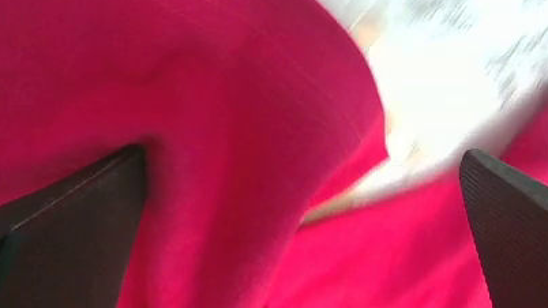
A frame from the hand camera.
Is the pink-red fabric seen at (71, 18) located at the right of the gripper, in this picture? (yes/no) No.
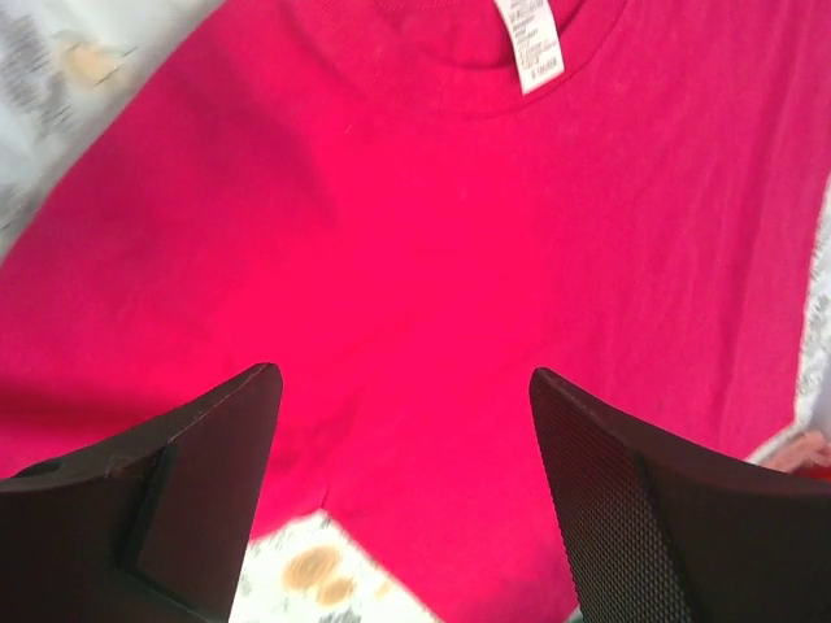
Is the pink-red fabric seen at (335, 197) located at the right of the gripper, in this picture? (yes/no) No.
